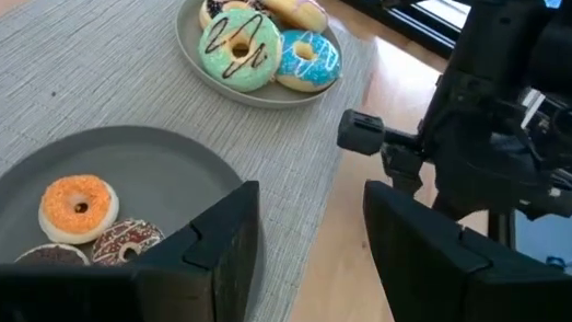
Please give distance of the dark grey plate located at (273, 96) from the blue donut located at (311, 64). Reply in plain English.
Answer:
Close to 55 mm.
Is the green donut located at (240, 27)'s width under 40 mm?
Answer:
No
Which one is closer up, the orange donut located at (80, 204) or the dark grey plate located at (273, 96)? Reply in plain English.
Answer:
It looks like the orange donut is nearer.
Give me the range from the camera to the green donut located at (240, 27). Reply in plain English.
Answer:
Somewhere near 354 mm.
